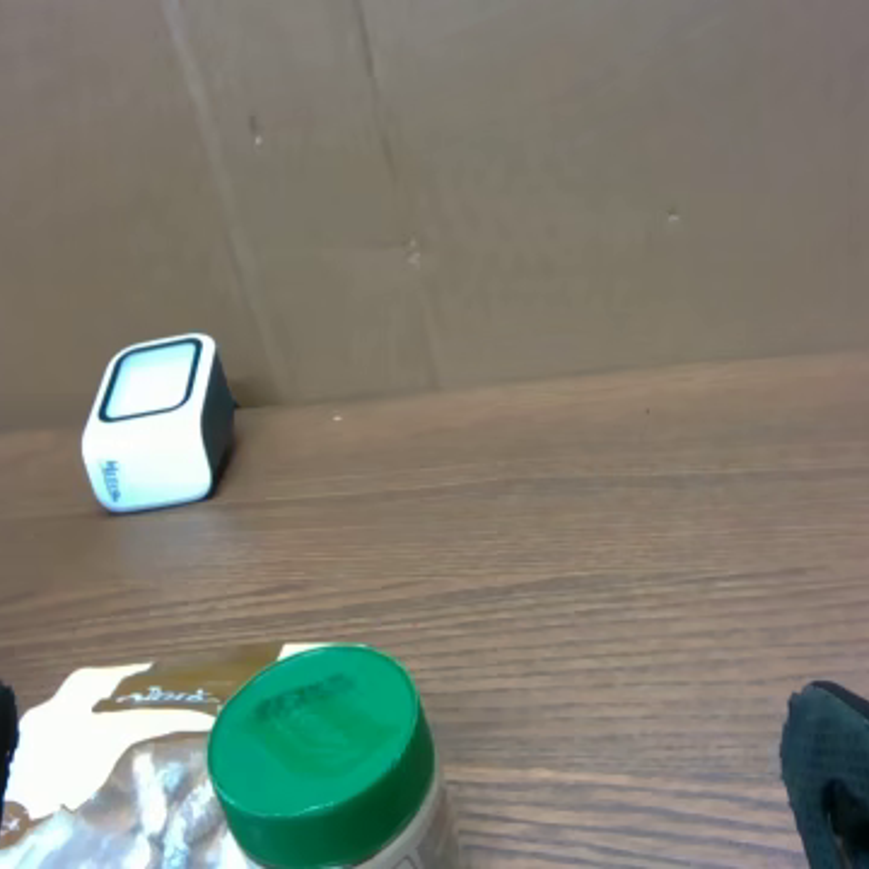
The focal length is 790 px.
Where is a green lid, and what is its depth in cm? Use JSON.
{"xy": [319, 756], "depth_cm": 22.0}
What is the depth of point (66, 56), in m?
0.605
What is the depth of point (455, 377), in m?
0.664
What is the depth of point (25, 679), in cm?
42.1
